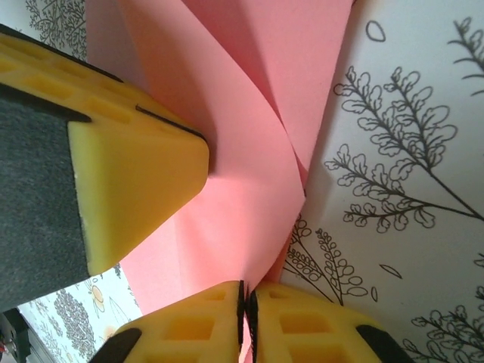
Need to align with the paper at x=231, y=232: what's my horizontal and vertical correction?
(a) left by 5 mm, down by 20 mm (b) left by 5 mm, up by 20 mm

b

